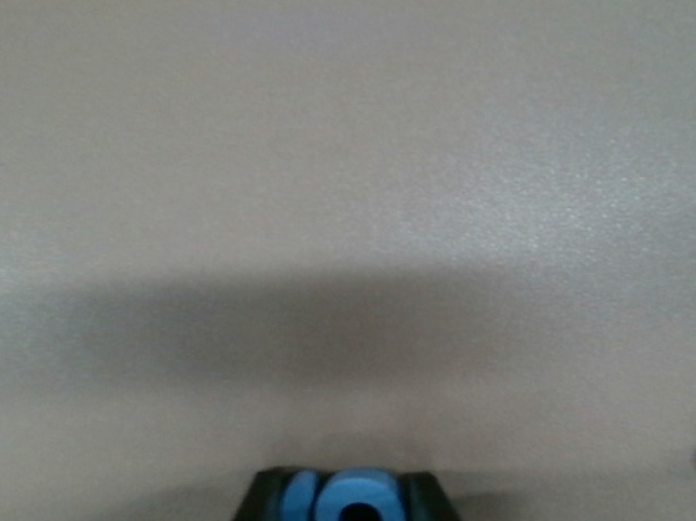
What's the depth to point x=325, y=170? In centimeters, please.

about 15.1 centimeters

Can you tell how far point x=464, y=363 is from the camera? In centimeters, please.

about 14.6 centimeters

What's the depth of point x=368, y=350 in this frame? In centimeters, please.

about 14.9 centimeters

